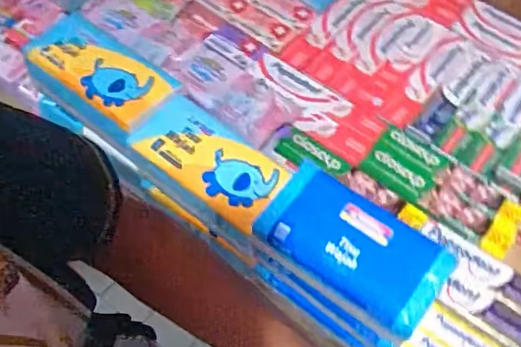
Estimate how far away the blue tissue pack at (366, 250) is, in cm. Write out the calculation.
Endpoints: (278, 192), (433, 300)
Actual span ≈ 19.2 cm
Span in pixels = √((433 − 278)² + (300 − 192)²) = 189 px
Focal length ≈ 530 px
Distance = focal length × actual span ÷ span in pixels = 530 × 19.2 ÷ 189 = 53.8 cm
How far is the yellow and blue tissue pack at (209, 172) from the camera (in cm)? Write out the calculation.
Endpoints: (147, 117), (269, 204)
Actual span ≈ 17.0 cm
Span in pixels = √((269 − 147)² + (204 − 117)²) = 150 px
Distance = focal length × actual span ÷ span in pixels = 530 × 17.0 ÷ 150 = 60.1 cm
